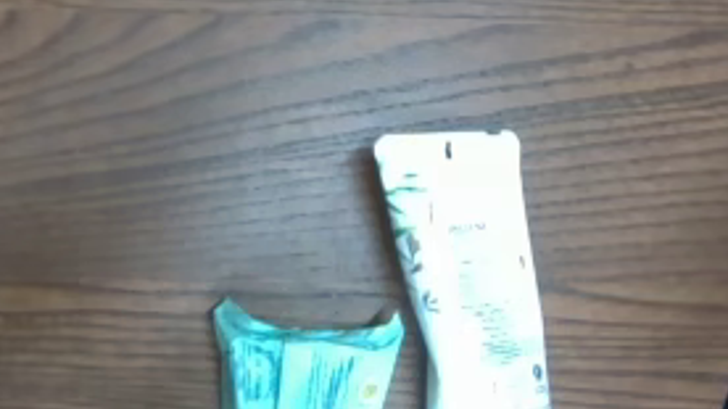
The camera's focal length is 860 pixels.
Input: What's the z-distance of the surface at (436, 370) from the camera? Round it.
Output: The surface at (436, 370) sits about 35 cm away.
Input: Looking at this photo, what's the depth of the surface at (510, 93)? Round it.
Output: About 40 cm from the camera.
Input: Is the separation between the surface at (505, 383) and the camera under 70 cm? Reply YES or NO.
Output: YES
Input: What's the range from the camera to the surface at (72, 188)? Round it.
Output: Around 36 cm.
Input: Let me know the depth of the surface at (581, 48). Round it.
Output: Roughly 41 cm from the viewpoint.
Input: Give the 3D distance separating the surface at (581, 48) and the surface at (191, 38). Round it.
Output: Estimated: 18 cm.
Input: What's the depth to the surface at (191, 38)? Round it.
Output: About 38 cm from the camera.
